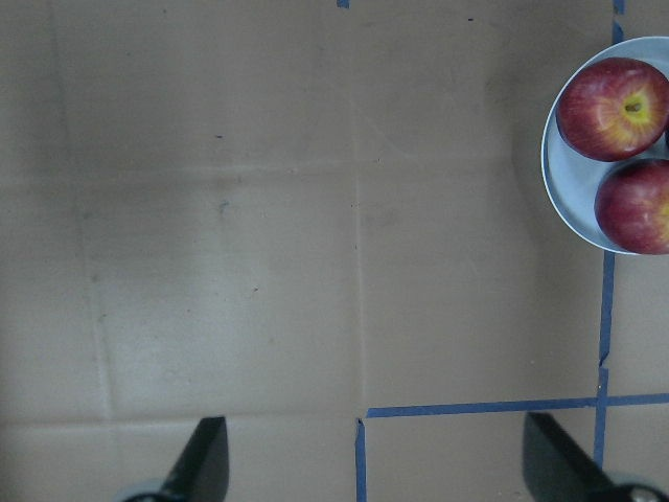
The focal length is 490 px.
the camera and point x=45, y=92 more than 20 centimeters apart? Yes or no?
yes

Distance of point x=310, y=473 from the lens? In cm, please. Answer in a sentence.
That's 48.8 centimeters.

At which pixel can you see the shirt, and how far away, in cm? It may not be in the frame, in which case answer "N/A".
N/A

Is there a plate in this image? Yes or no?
yes

